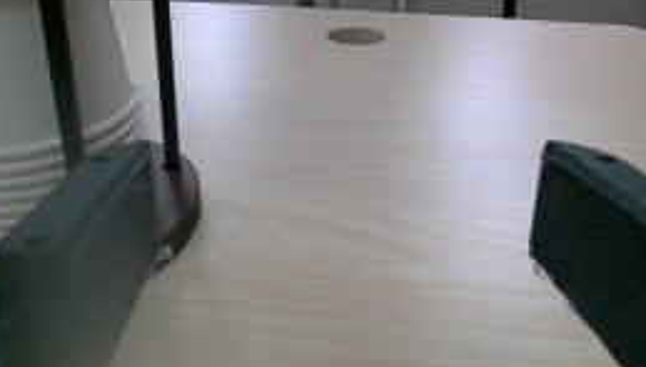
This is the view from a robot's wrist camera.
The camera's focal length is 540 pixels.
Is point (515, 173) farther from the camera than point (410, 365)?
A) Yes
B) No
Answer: A) Yes
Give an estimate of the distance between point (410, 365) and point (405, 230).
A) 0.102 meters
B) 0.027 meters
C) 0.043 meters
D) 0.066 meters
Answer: D) 0.066 meters
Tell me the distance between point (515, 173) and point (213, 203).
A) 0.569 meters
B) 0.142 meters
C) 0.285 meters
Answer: B) 0.142 meters
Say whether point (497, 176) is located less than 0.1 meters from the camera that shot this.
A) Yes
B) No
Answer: B) No
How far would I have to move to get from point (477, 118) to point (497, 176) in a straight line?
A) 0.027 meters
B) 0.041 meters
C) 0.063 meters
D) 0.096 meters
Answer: C) 0.063 meters
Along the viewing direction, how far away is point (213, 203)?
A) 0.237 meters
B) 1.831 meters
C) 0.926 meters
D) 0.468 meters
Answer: A) 0.237 meters
